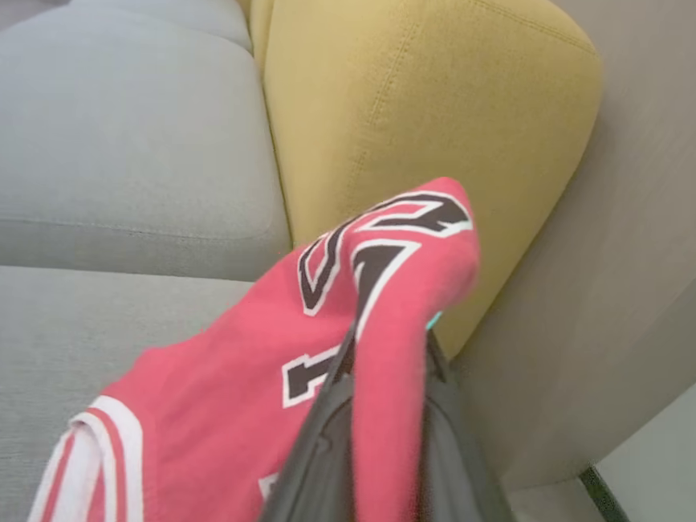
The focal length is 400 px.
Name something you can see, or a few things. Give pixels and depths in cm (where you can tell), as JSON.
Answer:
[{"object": "garment", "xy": [383, 291]}, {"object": "yellow back cushion", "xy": [415, 108], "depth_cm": 40.7}]

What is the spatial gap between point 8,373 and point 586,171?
0.604 m

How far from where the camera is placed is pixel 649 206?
421 millimetres

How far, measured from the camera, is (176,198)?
53.4 centimetres

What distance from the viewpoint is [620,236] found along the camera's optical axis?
45.1 cm

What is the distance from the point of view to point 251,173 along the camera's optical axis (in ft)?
2.148

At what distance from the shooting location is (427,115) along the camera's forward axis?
1.345ft

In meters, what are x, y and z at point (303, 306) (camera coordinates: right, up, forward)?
(-0.015, -0.015, 0.131)

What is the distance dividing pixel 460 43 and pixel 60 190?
1.520ft

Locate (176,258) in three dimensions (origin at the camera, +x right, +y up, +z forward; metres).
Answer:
(-0.205, 0.001, 0.495)

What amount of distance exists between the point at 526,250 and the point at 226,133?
0.544 m

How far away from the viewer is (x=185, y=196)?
1.793ft

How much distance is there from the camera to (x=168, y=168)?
1.916ft

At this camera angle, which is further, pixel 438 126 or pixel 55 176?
pixel 55 176

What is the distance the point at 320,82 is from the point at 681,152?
0.442 meters

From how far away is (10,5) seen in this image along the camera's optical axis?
2300mm

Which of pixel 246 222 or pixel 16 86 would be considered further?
pixel 16 86

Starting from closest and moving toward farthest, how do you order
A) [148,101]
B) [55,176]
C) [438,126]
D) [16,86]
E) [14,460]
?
[14,460]
[438,126]
[55,176]
[16,86]
[148,101]
